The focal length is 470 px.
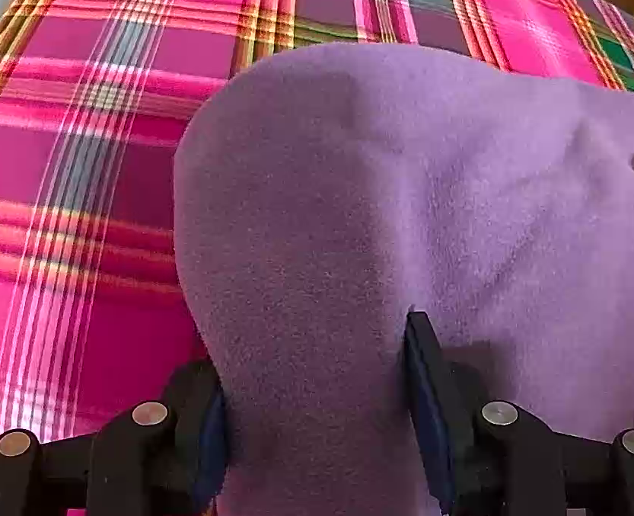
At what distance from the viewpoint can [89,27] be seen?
205mm

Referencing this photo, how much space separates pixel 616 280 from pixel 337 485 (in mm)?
114

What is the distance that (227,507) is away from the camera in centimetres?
9.7

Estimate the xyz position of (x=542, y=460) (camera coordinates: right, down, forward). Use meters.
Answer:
(0.037, 0.035, 0.067)

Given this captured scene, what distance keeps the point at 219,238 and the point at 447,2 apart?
0.890 ft

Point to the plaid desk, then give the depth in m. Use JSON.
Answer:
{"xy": [68, 166], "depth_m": 0.173}

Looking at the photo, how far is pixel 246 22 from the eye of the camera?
23.0 centimetres

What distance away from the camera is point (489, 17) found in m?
0.289

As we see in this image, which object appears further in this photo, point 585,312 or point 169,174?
point 169,174

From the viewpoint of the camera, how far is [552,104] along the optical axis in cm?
14.8

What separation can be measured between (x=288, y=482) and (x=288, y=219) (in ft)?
0.195

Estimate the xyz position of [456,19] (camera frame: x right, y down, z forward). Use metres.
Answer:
(0.094, -0.158, 0.276)

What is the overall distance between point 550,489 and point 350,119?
9.7cm

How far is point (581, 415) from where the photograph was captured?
12.9 cm

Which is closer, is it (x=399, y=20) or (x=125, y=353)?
(x=125, y=353)

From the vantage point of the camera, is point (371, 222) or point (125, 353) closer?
point (371, 222)

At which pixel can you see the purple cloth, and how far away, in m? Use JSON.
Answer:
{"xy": [448, 212], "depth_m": 0.126}

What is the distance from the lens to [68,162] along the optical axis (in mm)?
174

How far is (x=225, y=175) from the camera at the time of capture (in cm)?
11.1
